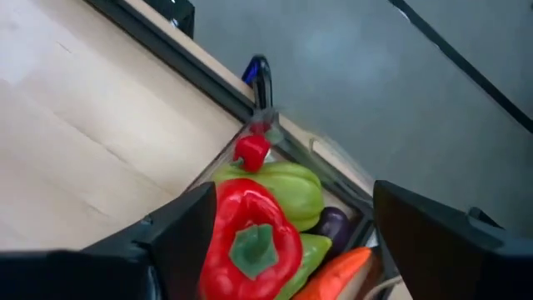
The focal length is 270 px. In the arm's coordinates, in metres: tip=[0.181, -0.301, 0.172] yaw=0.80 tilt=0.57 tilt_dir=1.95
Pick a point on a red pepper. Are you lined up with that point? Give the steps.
Red pepper: pixel (247, 236)
Where the gripper would land: (254, 196)
Error right in the image ≈ -0.005 m
Error up in the image ≈ -0.023 m
Image right, in the arm's axes = (cos(yaw), sin(yaw)) = (cos(0.80), sin(0.80)) = (0.697, 0.717)
Image up, in the arm's axes = (-sin(yaw), cos(yaw)) = (-0.717, 0.697)
Move = error right * image right + error up * image up = -0.005 * (0.697, 0.717) + (-0.023) * (-0.717, 0.697) = (0.013, -0.020) m
Goal = tip + move = (0.181, -0.301) + (0.013, -0.020) = (0.194, -0.321) m
Length of the move = sqrt(0.013^2 + (-0.020)^2) = 0.024 m
Lined up (within 0.02 m)? 0.024 >= 0.02, so no
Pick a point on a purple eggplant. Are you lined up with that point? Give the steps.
Purple eggplant: pixel (333, 224)
Where the gripper would land: (254, 196)
Error right in the image ≈ 0.101 m
Error up in the image ≈ -0.028 m
Image right, in the arm's axes = (cos(yaw), sin(yaw)) = (cos(0.80), sin(0.80)) = (0.697, 0.717)
Image up, in the arm's axes = (-sin(yaw), cos(yaw)) = (-0.717, 0.697)
Move = error right * image right + error up * image up = 0.101 * (0.697, 0.717) + (-0.028) * (-0.717, 0.697) = (0.090, 0.053) m
Goal = tip + move = (0.181, -0.301) + (0.090, 0.053) = (0.271, -0.248) m
Length of the move = sqrt(0.090^2 + 0.053^2) = 0.104 m
Lined up (within 0.02 m)? 0.104 >= 0.02, so no
